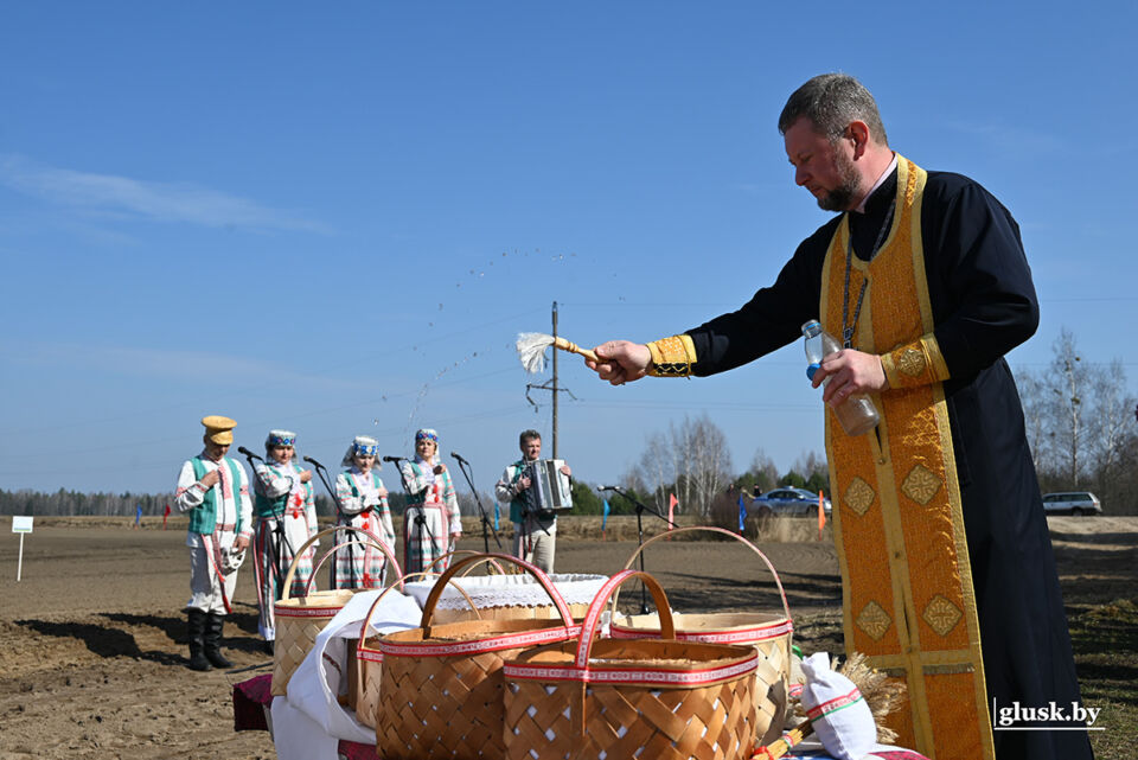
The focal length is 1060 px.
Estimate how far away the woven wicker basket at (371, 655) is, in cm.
236.5
